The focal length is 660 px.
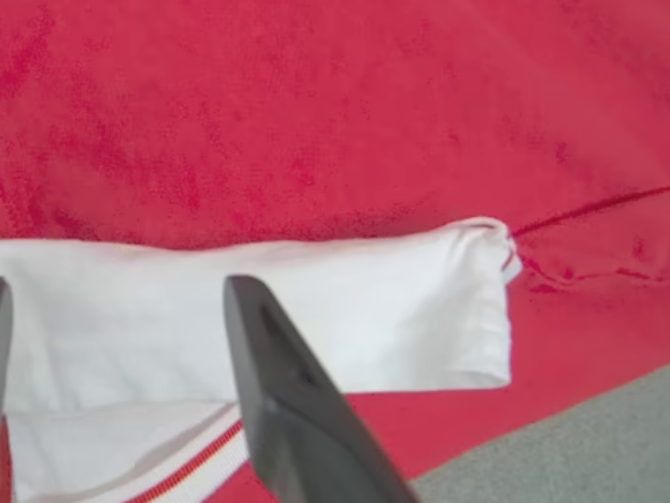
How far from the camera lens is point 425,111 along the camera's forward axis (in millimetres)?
213

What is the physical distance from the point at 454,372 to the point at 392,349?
0.69 inches

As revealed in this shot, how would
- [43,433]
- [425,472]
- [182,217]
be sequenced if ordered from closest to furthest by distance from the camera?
[43,433]
[182,217]
[425,472]

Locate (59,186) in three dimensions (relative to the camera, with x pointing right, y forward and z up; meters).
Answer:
(-0.072, 0.164, 0.017)

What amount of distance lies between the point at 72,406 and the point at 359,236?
9.9 cm

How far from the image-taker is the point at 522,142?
231mm

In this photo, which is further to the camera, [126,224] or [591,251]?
[591,251]

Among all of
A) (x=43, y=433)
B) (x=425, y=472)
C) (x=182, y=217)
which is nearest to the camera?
(x=43, y=433)

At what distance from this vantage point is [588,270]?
0.240 m

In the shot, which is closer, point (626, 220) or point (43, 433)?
point (43, 433)

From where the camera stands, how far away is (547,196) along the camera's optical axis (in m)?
0.237

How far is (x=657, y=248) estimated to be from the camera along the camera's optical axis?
0.252 meters

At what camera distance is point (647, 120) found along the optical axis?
0.854ft

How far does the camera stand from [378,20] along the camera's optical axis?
20.5 centimetres

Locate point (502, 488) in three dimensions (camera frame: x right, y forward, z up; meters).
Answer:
(0.057, 0.260, -0.085)

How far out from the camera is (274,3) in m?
0.189

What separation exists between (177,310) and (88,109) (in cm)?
6.0

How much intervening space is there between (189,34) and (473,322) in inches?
4.19

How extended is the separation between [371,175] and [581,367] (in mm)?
106

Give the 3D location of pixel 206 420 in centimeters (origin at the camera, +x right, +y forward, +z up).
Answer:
(-3.4, 17.8, -4.6)

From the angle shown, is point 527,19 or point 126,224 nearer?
point 126,224

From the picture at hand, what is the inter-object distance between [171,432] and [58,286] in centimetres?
5.4

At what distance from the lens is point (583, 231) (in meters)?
0.240
